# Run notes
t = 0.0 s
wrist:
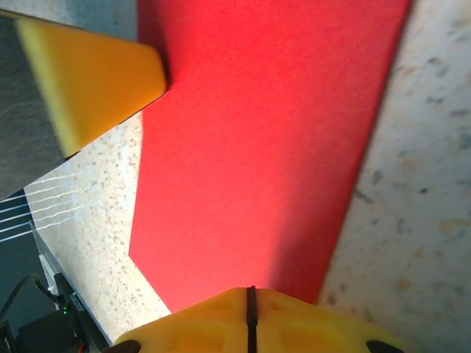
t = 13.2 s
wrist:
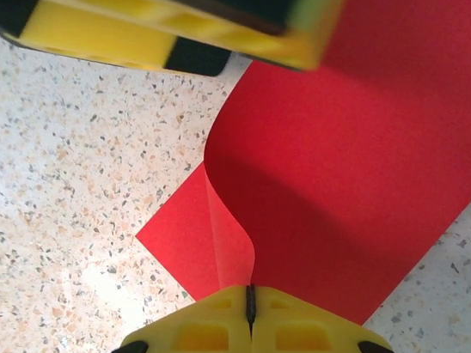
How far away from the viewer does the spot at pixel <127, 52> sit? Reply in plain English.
It's 0.104 metres away.

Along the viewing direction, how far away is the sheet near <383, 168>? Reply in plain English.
It's about 0.137 metres away.

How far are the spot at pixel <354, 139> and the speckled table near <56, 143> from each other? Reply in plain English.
Around 0.148 metres.

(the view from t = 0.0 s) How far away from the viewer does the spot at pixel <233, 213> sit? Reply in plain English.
It's roughly 0.103 metres from the lens.

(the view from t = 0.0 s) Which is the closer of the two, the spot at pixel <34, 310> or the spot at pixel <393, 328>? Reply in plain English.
The spot at pixel <393, 328> is nearer.

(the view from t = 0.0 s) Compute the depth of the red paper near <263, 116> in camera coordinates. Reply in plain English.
Its depth is about 0.084 metres.

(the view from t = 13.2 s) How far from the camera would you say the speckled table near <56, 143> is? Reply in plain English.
About 0.176 metres from the camera.

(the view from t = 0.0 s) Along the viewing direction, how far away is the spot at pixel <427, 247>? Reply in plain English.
Depth: 0.060 metres.

